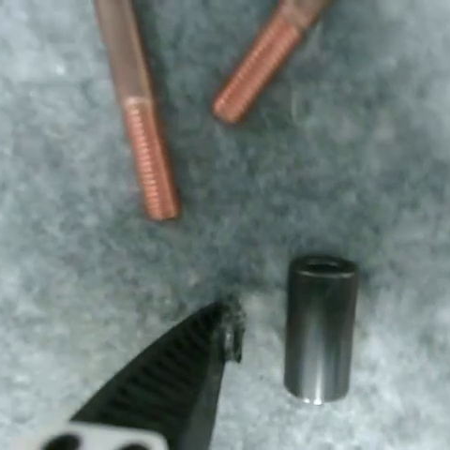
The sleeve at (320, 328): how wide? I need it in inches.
0.7 in.

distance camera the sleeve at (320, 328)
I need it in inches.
4.2 in.

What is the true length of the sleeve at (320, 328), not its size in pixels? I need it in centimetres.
4.0 cm.

